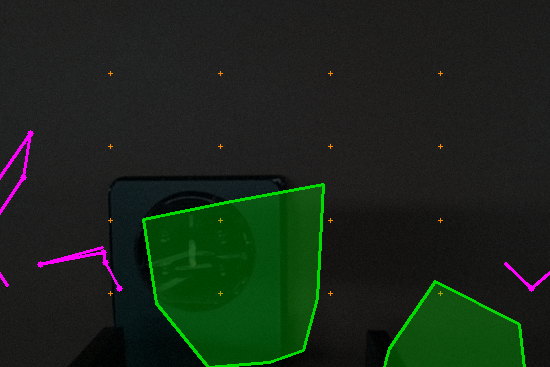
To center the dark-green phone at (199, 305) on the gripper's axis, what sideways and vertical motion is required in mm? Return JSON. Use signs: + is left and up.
{"left_mm": 19, "up_mm": 14}
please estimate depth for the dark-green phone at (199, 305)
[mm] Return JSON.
{"estimate_mm": 162}
